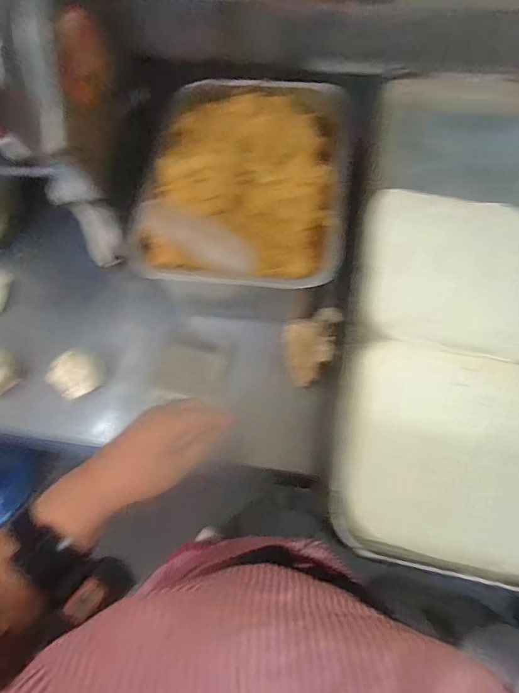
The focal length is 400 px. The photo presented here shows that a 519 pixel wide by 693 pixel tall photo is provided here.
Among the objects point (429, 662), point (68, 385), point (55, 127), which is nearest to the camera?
point (429, 662)

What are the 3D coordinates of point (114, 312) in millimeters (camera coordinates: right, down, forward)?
(-277, -65, 763)

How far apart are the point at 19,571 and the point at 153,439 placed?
13.4cm

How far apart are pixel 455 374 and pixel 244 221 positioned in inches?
12.95

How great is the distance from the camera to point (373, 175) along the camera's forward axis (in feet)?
1.608

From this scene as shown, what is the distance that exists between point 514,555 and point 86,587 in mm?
367

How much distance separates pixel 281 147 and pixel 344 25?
1.345 ft

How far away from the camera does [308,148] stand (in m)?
0.571

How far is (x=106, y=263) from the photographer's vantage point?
0.644m

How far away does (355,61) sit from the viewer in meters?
0.812

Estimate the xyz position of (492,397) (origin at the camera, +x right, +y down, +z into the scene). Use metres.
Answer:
(0.239, 0.052, 0.409)

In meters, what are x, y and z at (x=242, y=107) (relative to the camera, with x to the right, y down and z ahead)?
(-0.025, -0.354, 0.592)

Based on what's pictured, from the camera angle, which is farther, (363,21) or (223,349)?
(363,21)

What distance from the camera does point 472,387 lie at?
0.419m

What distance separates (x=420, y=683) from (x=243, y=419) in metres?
0.420

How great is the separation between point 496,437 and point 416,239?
0.233 meters

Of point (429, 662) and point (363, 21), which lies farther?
point (363, 21)

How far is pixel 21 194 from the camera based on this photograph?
678 mm

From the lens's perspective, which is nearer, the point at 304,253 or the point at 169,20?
the point at 304,253

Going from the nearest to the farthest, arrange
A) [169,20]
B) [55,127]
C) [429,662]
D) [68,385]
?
1. [429,662]
2. [55,127]
3. [68,385]
4. [169,20]

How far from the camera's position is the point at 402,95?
53.9cm

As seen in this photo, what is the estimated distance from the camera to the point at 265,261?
51.7 centimetres

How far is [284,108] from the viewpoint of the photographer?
592 mm
